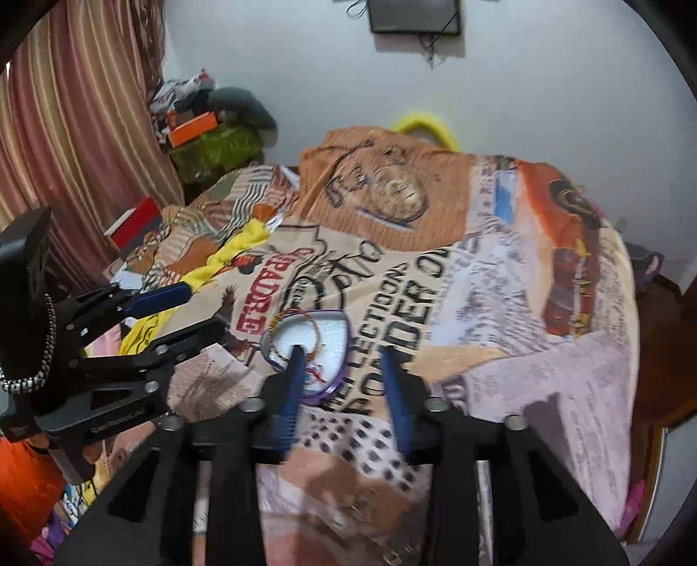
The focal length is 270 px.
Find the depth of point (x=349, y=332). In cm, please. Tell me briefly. From where the picture was taken, point (x=349, y=332) is about 27.7 cm away.
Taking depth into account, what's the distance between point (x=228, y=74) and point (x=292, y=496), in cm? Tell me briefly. Going straight from point (x=228, y=74) to point (x=292, y=496) covers 197.5 cm.
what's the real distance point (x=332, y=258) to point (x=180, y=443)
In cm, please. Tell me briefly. Between point (x=332, y=258) and point (x=180, y=443), the distance is 41.3 cm.
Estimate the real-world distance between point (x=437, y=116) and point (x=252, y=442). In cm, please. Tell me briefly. Taking depth into account, point (x=437, y=116) and point (x=252, y=442) are 137.9 cm apart.
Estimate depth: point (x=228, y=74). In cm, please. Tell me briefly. In camera coordinates, point (x=228, y=74) has a depth of 120.6 cm.
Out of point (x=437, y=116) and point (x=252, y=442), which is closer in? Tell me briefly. For point (x=437, y=116) versus point (x=252, y=442), closer to the camera is point (x=252, y=442).
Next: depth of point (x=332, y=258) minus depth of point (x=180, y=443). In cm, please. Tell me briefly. In this image, point (x=332, y=258) is behind point (x=180, y=443) by roughly 40.1 cm.
